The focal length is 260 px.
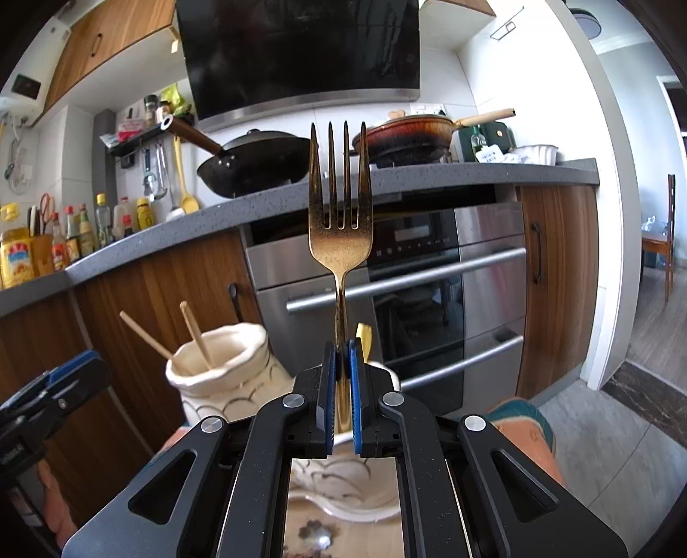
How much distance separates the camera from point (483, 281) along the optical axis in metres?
0.509

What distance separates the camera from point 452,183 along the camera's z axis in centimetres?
42.6

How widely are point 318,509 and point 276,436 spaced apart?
7.14 inches

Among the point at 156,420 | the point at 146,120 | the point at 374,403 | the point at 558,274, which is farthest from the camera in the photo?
the point at 146,120

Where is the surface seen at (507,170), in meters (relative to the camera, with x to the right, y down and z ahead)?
(0.341, -0.235, 0.437)

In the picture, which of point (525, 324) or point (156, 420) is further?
point (525, 324)

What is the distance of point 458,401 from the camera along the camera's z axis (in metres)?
0.571

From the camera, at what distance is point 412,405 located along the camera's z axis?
0.075m

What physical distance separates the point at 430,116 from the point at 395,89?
434mm

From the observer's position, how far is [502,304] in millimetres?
531

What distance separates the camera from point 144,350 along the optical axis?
0.428 meters

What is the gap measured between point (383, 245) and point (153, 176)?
3.111 ft

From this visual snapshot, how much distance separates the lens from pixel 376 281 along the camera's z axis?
1.430 feet

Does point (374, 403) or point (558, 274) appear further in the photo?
point (558, 274)

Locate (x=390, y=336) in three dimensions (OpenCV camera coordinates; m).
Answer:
(0.090, 0.103, 0.503)

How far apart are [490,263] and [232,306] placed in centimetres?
48.6

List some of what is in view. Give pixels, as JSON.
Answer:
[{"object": "gold fork", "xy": [340, 223]}]

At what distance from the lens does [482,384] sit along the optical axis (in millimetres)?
574
